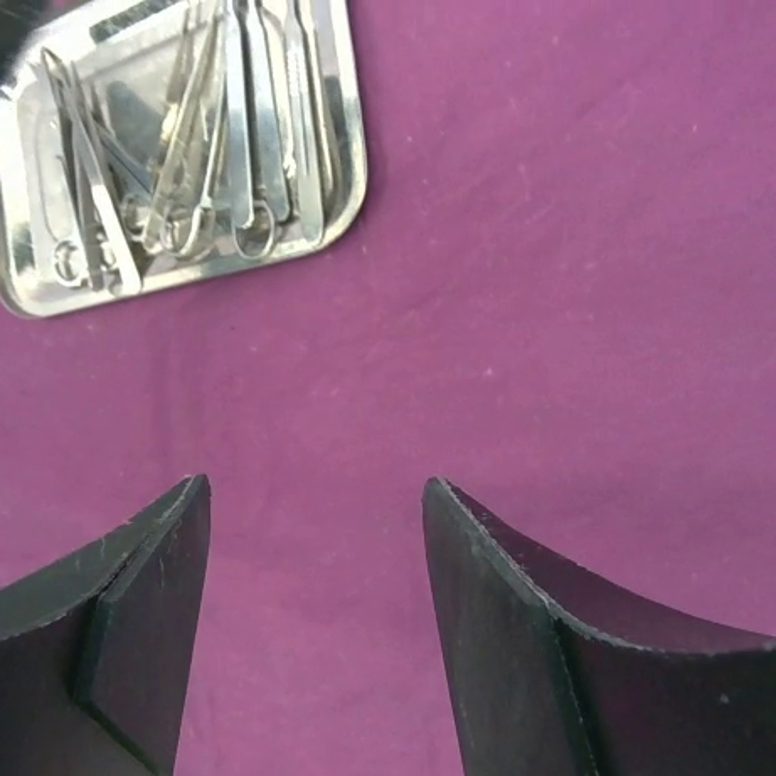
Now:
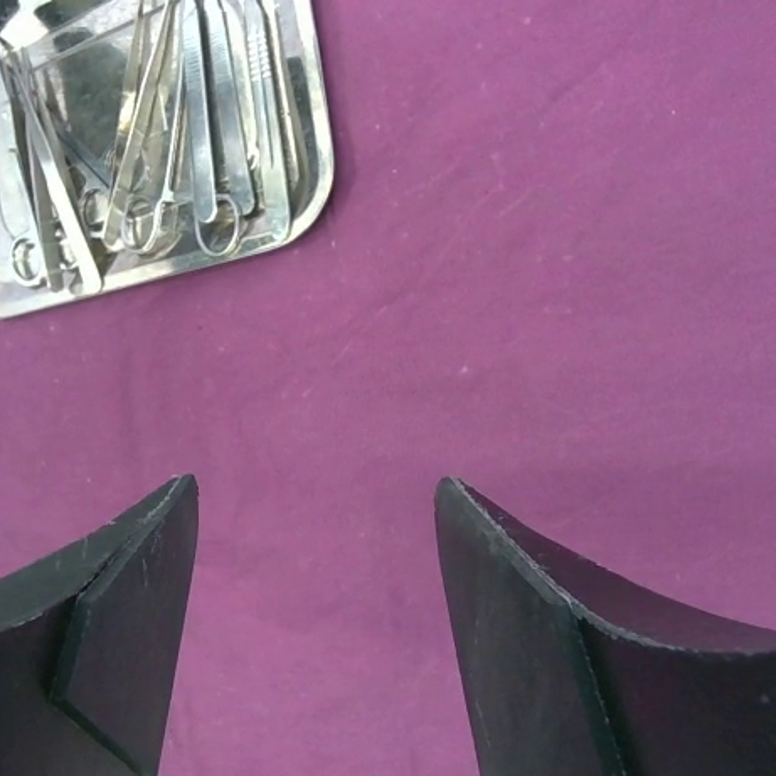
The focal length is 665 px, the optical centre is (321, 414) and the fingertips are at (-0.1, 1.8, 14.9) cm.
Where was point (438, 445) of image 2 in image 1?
[461, 445]
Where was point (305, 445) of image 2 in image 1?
[332, 442]
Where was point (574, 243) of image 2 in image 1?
[597, 251]
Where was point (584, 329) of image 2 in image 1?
[605, 334]
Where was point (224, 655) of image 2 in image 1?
[247, 646]
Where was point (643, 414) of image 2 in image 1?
[662, 417]
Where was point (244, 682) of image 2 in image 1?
[266, 673]
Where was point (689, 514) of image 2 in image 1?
[705, 515]
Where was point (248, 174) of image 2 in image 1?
[285, 183]
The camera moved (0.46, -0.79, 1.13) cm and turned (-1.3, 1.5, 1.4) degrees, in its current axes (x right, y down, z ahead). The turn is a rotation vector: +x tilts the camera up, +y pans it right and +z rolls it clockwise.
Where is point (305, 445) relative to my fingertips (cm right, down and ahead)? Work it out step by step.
Same point in image 1: (332, 442)
Lens distortion: small
Corrected for the turn = (332, 442) rotated by (1.3, -1.5, -1.4) degrees = (315, 427)
Disparity in y = 427 - 445 = -18 px
Pixels from centre = 427 - 414 = 13 px
Depth = (focal length × move down - pixels from centre × move ahead) / disparity = (665 × (-0.79) - 13 × 1.13) / (-18) = (-525.35 - 14.69) / (-18) = -540.04 / (-18) = 30.0 cm
Right of the camera = (x - centre x) × depth / focal length = (305 - 321) × 30.0 / 665 = -0.7 cm
Down from the camera = (y - centre y) × depth / focal length = (445 - 414) × 30.0 / 665 = 1.4 cm
Offset = (right, down, depth) - fingertips = (-0.7, 1.4, 30.0) - (-0.1, 1.8, 14.9) = (-0.6, -0.4, 15.1) cm
Between the fingers? no
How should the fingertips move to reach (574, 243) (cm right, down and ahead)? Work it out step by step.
Same point in image 1: (597, 251)
Lens distortion: small
Corrected for the turn = (597, 251) rotated by (1.3, -1.5, -1.4) degrees = (574, 230)
Disparity in y = 230 - 243 = -13 px
Pixels from centre = 230 - 414 = -184 px
Depth = (focal length × move down - pixels from centre × move ahead) / disparity = (665 × (-0.79) - (-184) × 1.13) / (-13) = (-525.35 - (-207.92)) / (-13) = -317.43 / (-13) = 24.4 cm
Right of the camera = (x - centre x) × depth / focal length = (574 - 321) × 24.4 / 665 = 9.3 cm
Down from the camera = (y - centre y) × depth / focal length = (243 - 414) × 24.4 / 665 = -6.3 cm
Offset = (right, down, depth) - fingertips = (9.3, -6.3, 24.4) - (-0.1, 1.8, 14.9) = (9.4, -8.1, 9.5) cm
Between the fingers? no
